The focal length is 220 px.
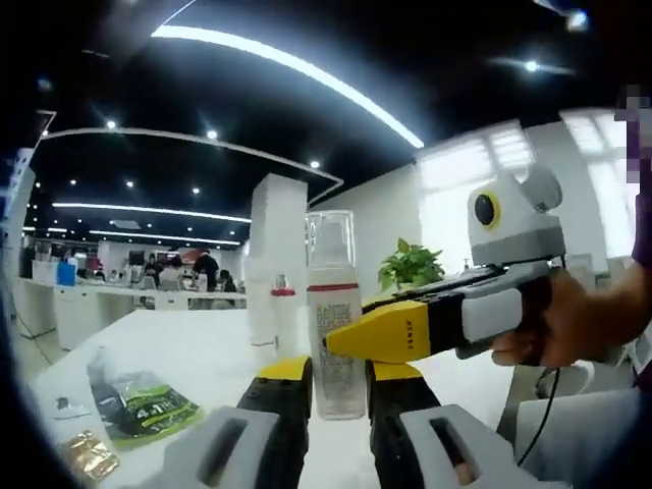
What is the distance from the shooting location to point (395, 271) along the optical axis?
115.4cm

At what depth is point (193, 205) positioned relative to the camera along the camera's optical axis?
11.959 ft

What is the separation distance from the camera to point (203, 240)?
4581 millimetres

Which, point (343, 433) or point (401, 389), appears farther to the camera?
point (343, 433)

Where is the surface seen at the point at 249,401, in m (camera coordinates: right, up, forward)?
(-0.033, -0.055, 0.064)

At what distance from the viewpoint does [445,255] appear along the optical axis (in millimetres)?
2226

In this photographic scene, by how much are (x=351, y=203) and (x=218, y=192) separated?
2.413 m

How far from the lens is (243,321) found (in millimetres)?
687

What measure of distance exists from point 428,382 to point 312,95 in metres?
2.309

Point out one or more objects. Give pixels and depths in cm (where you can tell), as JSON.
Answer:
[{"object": "potted plant", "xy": [411, 267], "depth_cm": 108.0}, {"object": "gold wrapper", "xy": [88, 453]}, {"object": "white bench", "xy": [204, 357], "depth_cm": 30.3}, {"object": "green packet", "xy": [144, 405]}]

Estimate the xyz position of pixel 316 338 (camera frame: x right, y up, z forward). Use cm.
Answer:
(-0.9, -3.8, 9.6)

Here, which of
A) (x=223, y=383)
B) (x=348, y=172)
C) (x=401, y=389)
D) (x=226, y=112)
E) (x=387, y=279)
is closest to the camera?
(x=401, y=389)

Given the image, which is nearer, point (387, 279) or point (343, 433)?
point (343, 433)

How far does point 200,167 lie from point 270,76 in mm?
1993

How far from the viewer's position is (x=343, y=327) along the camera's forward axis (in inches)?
3.72

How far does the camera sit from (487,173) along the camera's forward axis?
1.852 m

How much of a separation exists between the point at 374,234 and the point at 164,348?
2843 millimetres

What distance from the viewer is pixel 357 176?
10.364 feet
